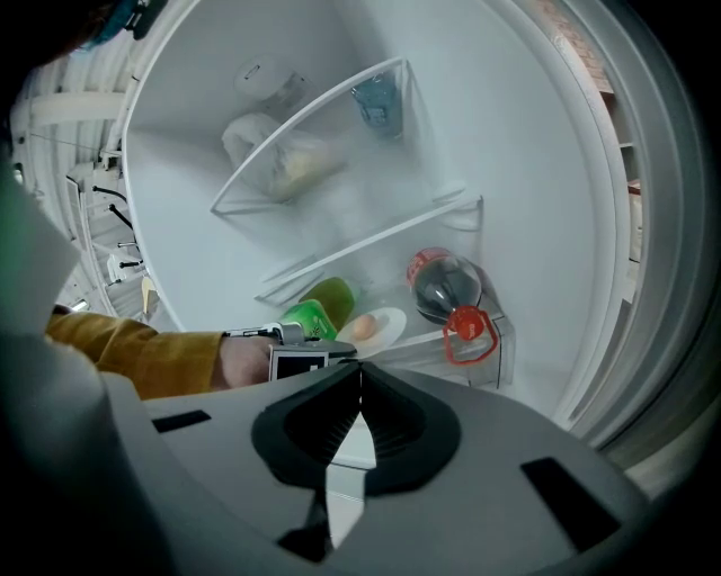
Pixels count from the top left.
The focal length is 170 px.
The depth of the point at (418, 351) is 0.262 m.
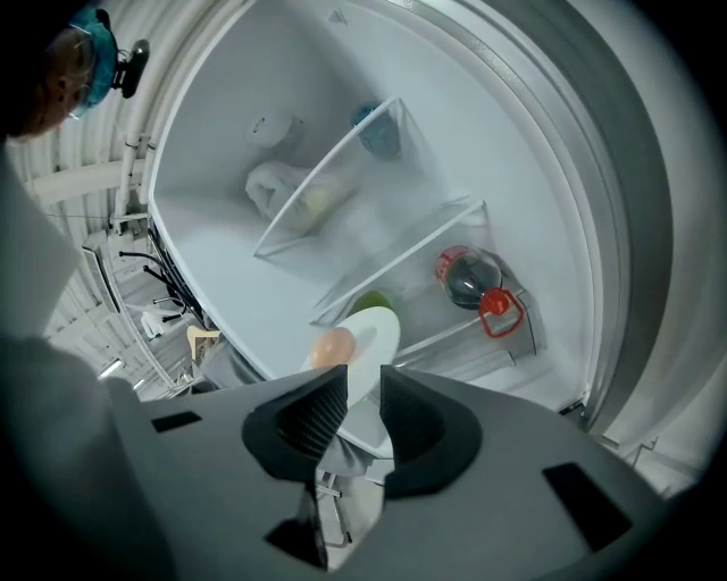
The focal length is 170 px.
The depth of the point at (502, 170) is 0.128 m.
